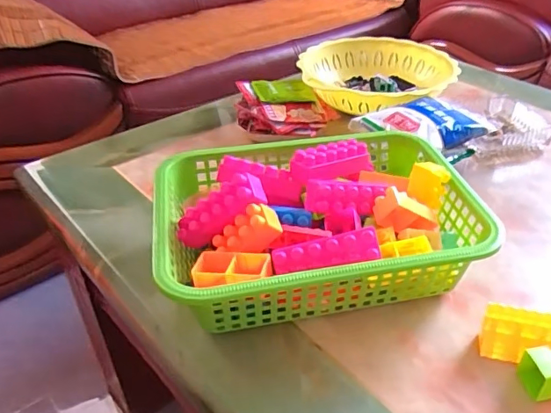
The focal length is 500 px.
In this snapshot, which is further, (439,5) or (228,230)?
(439,5)

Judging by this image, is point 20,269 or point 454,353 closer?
point 454,353

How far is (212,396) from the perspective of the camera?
40.5 cm

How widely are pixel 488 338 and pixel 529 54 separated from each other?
1110mm

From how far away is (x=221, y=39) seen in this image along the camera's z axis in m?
1.287

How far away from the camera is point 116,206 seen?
0.612 meters

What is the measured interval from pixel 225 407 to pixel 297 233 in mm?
155

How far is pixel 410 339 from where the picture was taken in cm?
43.0

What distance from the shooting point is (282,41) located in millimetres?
1345

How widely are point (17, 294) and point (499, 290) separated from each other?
1.086 metres

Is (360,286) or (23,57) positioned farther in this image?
(23,57)

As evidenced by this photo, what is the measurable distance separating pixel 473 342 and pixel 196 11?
144.8 cm

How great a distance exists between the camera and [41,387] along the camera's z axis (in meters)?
0.994

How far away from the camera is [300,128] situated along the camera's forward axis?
2.277 feet

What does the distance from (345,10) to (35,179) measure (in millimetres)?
1176

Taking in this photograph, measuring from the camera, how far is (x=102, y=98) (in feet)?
3.626

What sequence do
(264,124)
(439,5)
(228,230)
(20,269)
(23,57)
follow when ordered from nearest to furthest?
(228,230)
(264,124)
(23,57)
(20,269)
(439,5)

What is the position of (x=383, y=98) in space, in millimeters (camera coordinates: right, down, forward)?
(151, -151, 694)

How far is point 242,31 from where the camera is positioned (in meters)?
1.356

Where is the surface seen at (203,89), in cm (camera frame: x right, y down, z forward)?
(-16.8, -27.5, 119.0)

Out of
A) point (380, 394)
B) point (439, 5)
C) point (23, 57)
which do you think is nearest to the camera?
point (380, 394)

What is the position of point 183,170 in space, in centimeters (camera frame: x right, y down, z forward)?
(-9.7, -3.8, 53.6)

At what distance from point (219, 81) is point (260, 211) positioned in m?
0.845
